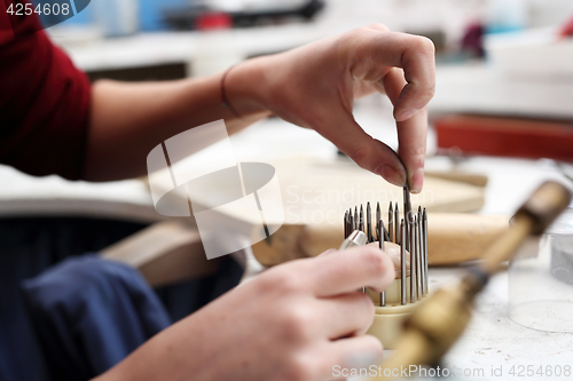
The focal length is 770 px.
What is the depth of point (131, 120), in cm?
60.7
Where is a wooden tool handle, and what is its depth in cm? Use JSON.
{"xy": [441, 238], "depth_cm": 49.7}
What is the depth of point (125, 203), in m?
0.723
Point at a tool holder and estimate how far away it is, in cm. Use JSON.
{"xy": [408, 251], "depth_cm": 42.8}
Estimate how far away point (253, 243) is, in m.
0.521
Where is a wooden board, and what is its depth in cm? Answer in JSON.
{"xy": [337, 193], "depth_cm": 54.3}
